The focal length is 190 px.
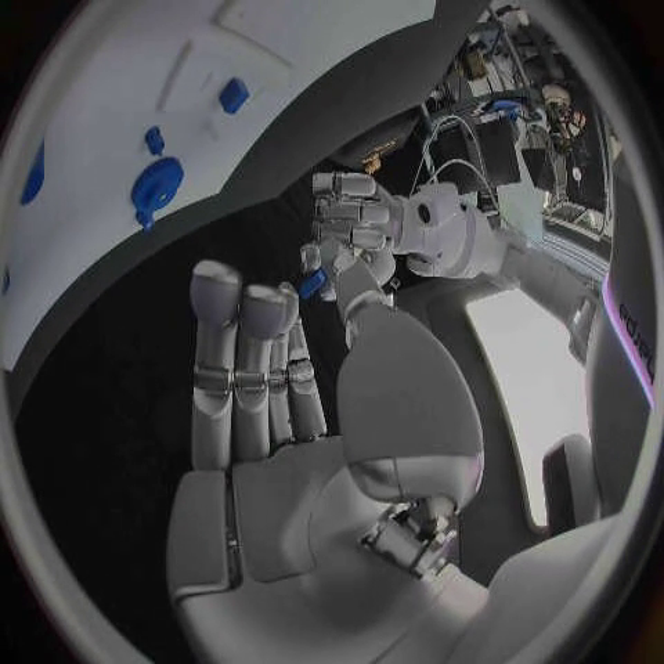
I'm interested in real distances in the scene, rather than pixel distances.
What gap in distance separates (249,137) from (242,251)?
73.1cm

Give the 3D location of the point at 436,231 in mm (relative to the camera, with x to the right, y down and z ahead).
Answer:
(161, -118, 233)

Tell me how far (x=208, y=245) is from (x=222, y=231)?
0.358 feet

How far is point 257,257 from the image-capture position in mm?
941

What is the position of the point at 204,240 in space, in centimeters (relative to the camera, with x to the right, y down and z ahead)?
(-49.8, -30.0, 63.9)

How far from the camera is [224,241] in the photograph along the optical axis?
0.746 metres

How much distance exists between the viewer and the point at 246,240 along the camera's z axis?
2.889ft

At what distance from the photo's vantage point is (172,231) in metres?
0.254

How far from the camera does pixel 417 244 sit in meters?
0.253

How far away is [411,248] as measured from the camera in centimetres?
26.0

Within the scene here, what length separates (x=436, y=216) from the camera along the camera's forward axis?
0.222 m

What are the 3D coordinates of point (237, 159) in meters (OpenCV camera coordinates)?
(-0.134, -0.208, 0.220)

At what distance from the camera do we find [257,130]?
0.616ft

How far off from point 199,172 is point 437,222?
0.329m

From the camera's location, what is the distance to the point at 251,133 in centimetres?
18.3
